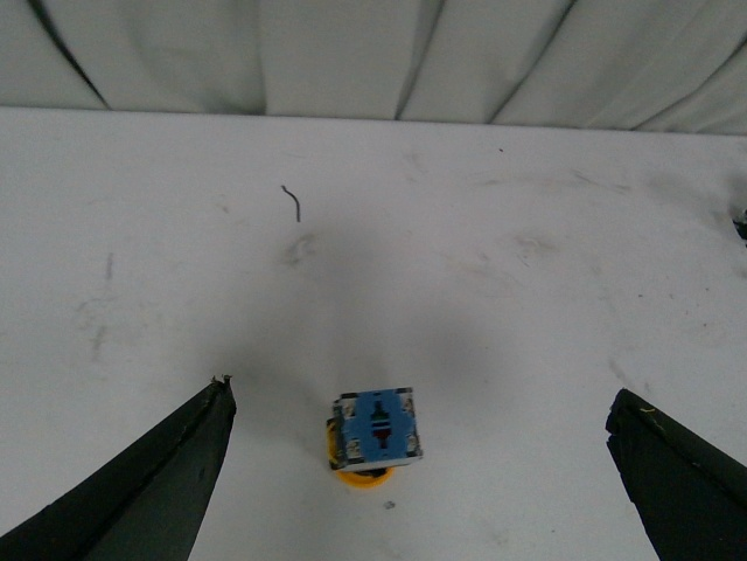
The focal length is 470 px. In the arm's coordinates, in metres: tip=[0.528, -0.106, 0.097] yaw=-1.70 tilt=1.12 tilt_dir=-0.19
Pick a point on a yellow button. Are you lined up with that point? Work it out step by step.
Yellow button: pixel (377, 431)
Spot straight below the gripper: (344, 509)
Offset right in the picture ≈ 0.007 m
Offset up in the picture ≈ 0.019 m
Picture right, in the arm's axes = (cos(yaw), sin(yaw)) = (cos(-1.70), sin(-1.70)) = (-0.129, -0.992)
Picture up, in the arm's axes = (-sin(yaw), cos(yaw)) = (0.992, -0.129)
Move = offset right × picture right + offset up × picture up = 0.007 × (-0.129, -0.992) + 0.019 × (0.992, -0.129) = (0.018, -0.009) m
New position = tip + move = (0.528, -0.106) + (0.018, -0.009) = (0.546, -0.115) m
Distance to move = √(0.018² + (-0.009)²) = 0.02012 m
Lined up (within 0.02 m)? 0.02012 ≥ 0.02, so no
